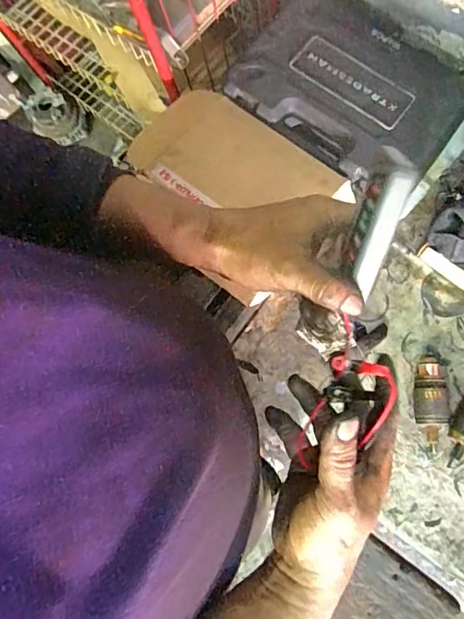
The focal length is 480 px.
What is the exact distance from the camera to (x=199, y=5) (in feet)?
2.627

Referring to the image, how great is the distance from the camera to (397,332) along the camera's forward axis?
77.1 cm

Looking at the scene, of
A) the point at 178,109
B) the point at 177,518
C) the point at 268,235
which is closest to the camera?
the point at 177,518

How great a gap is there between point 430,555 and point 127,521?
64.7cm

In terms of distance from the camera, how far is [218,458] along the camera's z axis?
0.300 m

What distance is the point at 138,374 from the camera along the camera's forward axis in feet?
0.903

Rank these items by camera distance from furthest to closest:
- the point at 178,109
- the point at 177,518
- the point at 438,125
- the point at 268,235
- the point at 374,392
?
the point at 178,109
the point at 438,125
the point at 374,392
the point at 268,235
the point at 177,518

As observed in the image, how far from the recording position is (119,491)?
25.3cm

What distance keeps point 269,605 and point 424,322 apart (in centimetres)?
54.4

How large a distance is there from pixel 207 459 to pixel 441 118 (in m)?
0.705

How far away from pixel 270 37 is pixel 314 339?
51.5 cm

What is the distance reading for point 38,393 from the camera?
23.3 cm

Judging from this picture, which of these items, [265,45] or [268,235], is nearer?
[268,235]

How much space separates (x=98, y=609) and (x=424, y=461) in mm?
625

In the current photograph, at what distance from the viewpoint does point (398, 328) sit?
77.1cm

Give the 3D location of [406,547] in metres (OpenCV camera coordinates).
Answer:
(0.274, 0.360, 0.738)

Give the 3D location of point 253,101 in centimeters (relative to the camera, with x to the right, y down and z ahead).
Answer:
(4.1, -34.9, 77.4)

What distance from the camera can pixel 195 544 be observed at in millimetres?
296

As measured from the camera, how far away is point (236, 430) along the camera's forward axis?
32.4 cm

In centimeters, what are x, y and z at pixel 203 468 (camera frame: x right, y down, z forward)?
(-1.2, 8.7, 28.6)

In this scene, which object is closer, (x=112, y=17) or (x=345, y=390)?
(x=345, y=390)

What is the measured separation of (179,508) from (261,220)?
188mm

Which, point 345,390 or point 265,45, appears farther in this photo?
point 265,45
